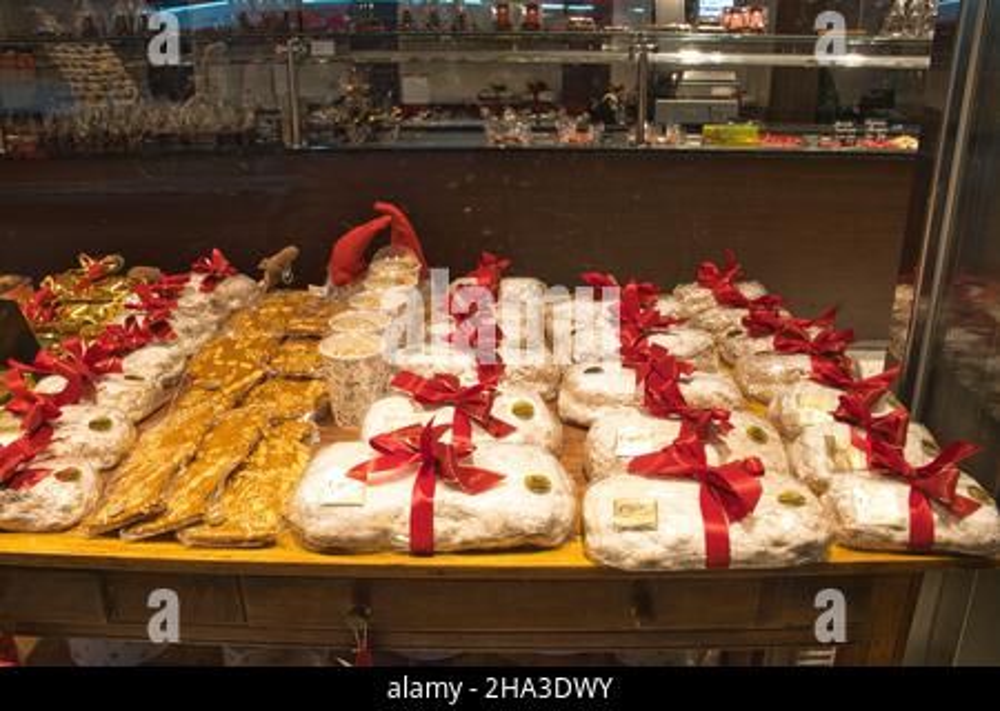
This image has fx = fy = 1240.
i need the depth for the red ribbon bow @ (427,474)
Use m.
Around 1.193 metres.
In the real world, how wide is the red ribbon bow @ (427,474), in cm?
I'd estimate 12.3 centimetres.
